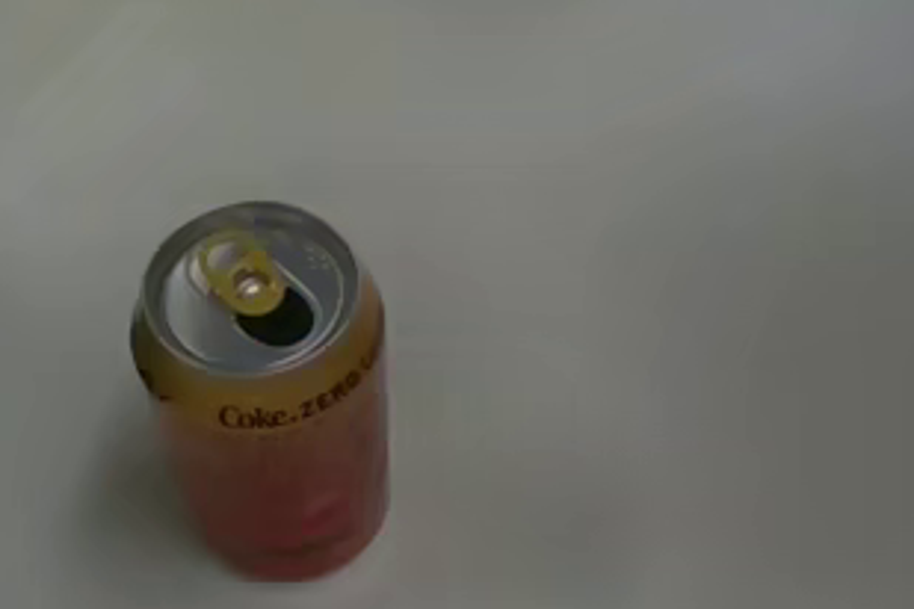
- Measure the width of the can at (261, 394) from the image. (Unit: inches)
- 2.5in
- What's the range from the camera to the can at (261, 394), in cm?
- 28.5cm
